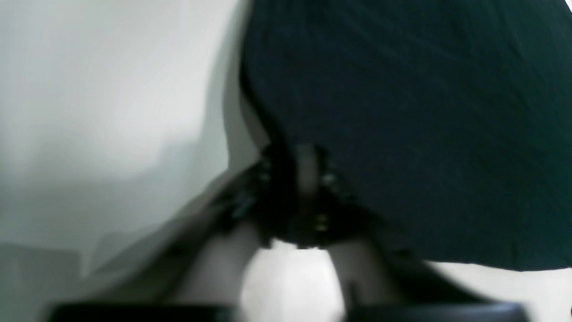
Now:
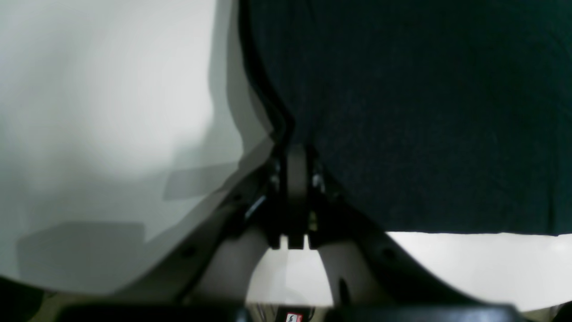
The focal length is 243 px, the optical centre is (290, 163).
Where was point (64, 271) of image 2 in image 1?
out of view
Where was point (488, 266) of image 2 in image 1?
out of view
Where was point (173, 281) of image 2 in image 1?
on the gripper
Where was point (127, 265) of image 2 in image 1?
out of view
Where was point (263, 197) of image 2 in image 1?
on the gripper
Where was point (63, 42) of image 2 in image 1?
out of view
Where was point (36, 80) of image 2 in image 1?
out of view
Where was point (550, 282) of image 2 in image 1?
out of view
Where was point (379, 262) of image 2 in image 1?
on the gripper
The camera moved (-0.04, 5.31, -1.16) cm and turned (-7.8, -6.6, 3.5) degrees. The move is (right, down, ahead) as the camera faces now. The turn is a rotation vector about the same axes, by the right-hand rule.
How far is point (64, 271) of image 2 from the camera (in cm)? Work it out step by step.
Same point in image 1: out of view, so can't triangulate
Depth ≈ 10.6 cm
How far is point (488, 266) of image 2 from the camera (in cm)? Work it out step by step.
Same point in image 1: out of view, so can't triangulate
Depth ≈ 15.6 cm
